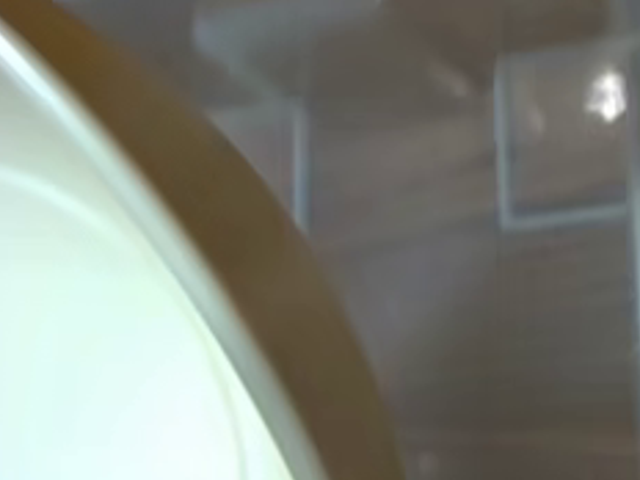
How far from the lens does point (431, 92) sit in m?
0.411

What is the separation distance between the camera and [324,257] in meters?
0.428

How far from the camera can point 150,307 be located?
128 millimetres

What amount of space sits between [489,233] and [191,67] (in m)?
0.151

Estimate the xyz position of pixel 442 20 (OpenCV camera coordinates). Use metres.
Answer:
(0.050, -0.089, 0.359)

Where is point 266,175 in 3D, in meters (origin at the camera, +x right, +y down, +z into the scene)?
(-0.026, -0.033, 0.452)

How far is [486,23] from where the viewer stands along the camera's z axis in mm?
362

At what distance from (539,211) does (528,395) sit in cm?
7.8

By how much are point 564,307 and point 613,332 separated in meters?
0.023

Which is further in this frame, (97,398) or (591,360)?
(591,360)

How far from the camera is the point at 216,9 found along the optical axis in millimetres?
360

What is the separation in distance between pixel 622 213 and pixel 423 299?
0.310 feet

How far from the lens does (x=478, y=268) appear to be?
15.26 inches

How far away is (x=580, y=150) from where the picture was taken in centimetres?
37.2

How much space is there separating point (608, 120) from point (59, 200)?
0.291 m

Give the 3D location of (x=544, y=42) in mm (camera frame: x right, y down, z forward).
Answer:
(98, -85, 379)

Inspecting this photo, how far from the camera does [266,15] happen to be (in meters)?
0.358

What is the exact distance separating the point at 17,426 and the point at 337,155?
306mm

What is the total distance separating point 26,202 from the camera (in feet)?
0.429
